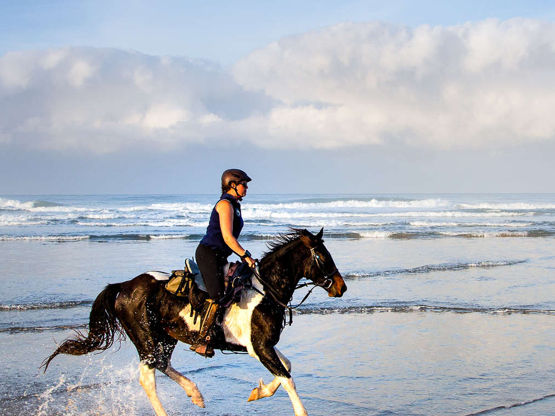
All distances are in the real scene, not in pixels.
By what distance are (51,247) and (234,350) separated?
65.9ft

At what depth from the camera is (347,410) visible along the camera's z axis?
244 inches

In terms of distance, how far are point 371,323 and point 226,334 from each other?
5.22 metres

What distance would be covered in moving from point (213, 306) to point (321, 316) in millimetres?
5939

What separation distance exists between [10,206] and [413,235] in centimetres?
4562

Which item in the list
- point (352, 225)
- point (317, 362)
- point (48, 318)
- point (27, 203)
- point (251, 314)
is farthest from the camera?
point (27, 203)

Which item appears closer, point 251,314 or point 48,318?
point 251,314

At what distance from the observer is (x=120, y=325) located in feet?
20.8

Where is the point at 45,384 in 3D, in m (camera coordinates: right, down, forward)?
(-2.68, 2.04, 7.10)

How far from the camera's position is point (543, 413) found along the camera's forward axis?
611 cm

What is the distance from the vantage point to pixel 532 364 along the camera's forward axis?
7.96 meters

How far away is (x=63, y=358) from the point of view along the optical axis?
8462 mm

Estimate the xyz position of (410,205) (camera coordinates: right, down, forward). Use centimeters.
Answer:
(1510, -22, 7362)

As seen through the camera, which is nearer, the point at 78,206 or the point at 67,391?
the point at 67,391

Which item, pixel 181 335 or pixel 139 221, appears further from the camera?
pixel 139 221

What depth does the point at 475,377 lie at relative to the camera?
7.38 m

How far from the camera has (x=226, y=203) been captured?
570cm

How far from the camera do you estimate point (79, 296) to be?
1305 cm

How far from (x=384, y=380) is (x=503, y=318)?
4.70 metres

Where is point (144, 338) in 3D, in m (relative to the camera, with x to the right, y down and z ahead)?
(-1.26, 1.24, 5.91)

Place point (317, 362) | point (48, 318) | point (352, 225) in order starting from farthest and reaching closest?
1. point (352, 225)
2. point (48, 318)
3. point (317, 362)

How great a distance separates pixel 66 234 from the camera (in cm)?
3175

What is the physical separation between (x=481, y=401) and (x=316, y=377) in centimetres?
186
